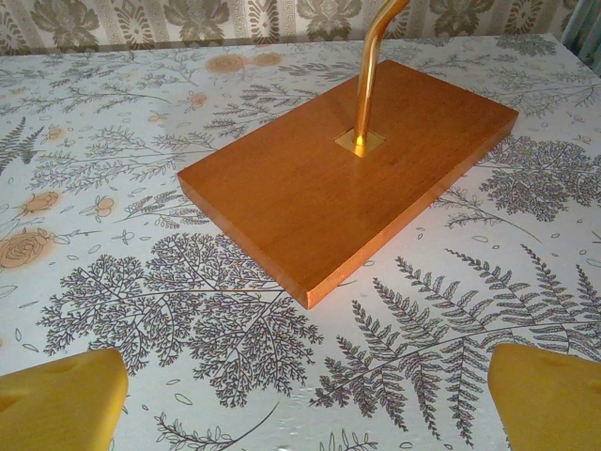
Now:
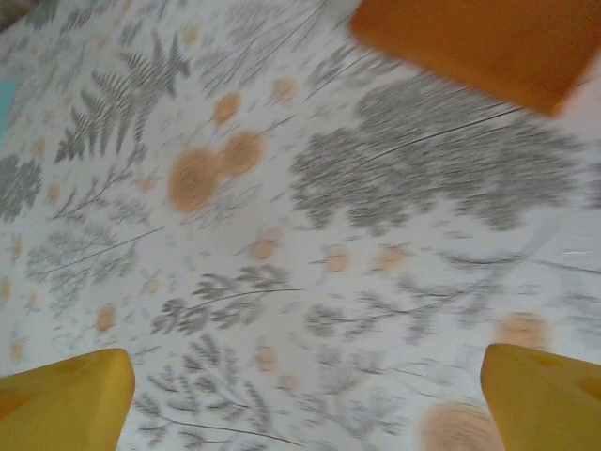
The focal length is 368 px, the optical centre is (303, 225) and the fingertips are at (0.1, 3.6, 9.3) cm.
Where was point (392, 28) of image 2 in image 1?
[210, 190]
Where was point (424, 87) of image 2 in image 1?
[219, 246]
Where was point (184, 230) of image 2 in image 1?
out of view
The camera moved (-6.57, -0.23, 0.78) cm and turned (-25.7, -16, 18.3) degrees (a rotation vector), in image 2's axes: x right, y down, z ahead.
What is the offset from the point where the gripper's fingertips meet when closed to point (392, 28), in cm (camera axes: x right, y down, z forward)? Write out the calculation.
In image 1: (210, 190)
Lens distortion: small
Corrected for the turn = (210, 190) rotated by (25.7, 16, -18.3) degrees = (274, 30)
Disparity in x = 274 - 392 = -118 px
Pixels from centre = 274 - 303 = -29 px
Depth = (focal length · move right - pixels from centre · move ahead) / disparity = (368 · (-6.57) - (-29) · 0.78) / (-118) = (-2417.76 - (-22.62)) / (-118) = -2395.14 / (-118) = 20.3 cm
Right of the camera ≈ 5.0 cm
Down from the camera ≈ -11.0 cm
From the fingertips = (right, down, depth) - fingertips = (5.0, -11.0, 20.3) - (0.1, 3.6, 9.3) = (4.9, -14.6, 11.0) cm
Between the fingers? no
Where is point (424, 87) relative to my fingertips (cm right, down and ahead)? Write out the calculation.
In image 1: (219, 246)
Lens distortion: small
Corrected for the turn = (219, 246) rotated by (25.7, 16, -18.3) degrees = (305, 87)
Disparity in x = 305 - 424 = -119 px
Pixels from centre = 305 - 303 = 2 px
Depth = (focal length · move right - pixels from centre · move ahead) / disparity = (368 · (-6.57) - 2 · 0.78) / (-119) = (-2417.76 - 1.56) / (-119) = -2419.32 / (-119) = 20.3 cm
Right of the camera = (x - centre x) · depth / focal length = (424 - 303) · 20.3 / 368 = 6.7 cm
Down from the camera = (y - centre y) · depth / focal length = (87 - 225) · 20.3 / 368 = -7.6 cm
From the fingertips = (right, down, depth) - fingertips = (6.7, -7.6, 20.3) - (0.1, 3.6, 9.3) = (6.6, -11.2, 11.0) cm
Between the fingers? no
